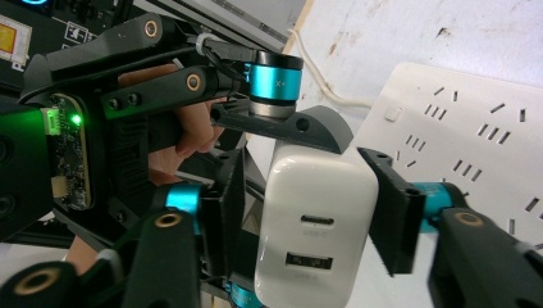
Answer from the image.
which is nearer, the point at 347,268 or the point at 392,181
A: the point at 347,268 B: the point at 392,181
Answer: A
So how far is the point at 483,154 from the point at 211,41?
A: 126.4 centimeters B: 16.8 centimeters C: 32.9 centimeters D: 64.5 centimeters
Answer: B
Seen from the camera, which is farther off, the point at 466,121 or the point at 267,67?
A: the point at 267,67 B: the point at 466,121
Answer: B
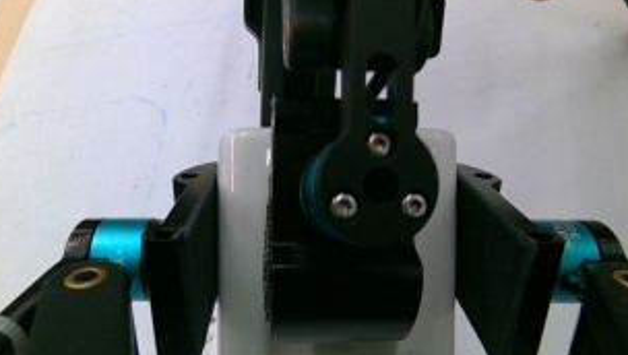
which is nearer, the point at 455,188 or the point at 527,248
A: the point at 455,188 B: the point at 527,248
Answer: B
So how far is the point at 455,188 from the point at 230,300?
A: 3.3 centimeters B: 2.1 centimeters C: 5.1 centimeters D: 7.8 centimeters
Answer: C
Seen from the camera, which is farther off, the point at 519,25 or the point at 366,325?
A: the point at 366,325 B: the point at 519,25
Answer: B
